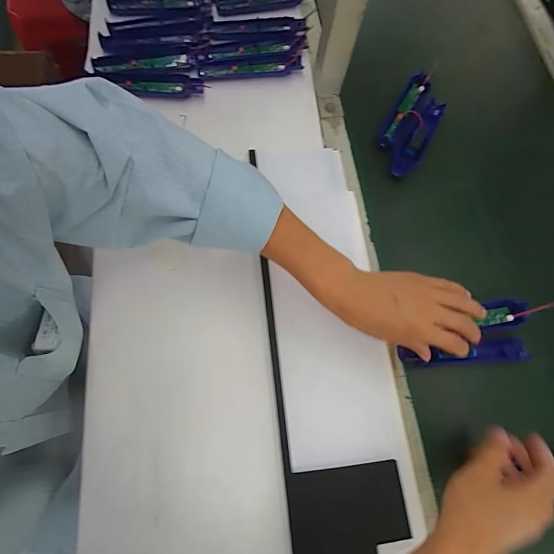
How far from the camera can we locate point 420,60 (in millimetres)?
621

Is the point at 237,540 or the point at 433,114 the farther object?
the point at 433,114

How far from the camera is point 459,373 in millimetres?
476

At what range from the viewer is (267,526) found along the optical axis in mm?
344

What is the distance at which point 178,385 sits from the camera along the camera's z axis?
1.437 ft

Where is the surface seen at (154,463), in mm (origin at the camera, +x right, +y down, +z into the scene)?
(-145, 221, 387)

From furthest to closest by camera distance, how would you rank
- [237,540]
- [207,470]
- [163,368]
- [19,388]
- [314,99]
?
[314,99] → [163,368] → [207,470] → [237,540] → [19,388]

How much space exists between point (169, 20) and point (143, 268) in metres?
0.433

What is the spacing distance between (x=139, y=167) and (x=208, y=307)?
0.227 m

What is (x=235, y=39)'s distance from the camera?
22.09 inches

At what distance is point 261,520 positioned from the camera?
0.349 metres

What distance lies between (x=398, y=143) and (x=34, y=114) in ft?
1.580

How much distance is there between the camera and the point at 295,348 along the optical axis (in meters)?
0.449

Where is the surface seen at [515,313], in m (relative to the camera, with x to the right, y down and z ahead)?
(0.321, 0.049, 0.455)

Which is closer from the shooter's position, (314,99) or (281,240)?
(281,240)

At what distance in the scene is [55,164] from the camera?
235 mm

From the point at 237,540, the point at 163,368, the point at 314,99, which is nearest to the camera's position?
the point at 237,540

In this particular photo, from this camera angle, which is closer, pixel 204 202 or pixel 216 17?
pixel 204 202

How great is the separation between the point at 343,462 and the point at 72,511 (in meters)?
0.401

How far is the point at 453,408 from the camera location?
1.532 ft

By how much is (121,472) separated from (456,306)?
0.414m

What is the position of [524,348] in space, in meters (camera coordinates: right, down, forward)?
(0.325, 0.094, 0.444)

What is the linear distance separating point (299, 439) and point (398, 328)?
187 mm
